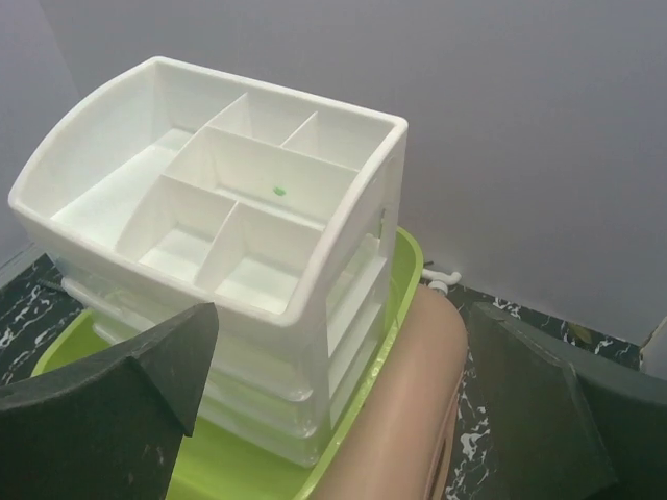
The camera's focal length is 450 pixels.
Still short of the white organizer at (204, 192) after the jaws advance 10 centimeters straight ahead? yes
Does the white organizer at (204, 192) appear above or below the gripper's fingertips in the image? above
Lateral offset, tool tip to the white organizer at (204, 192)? 93 millimeters to the left
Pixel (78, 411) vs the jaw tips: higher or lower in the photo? lower
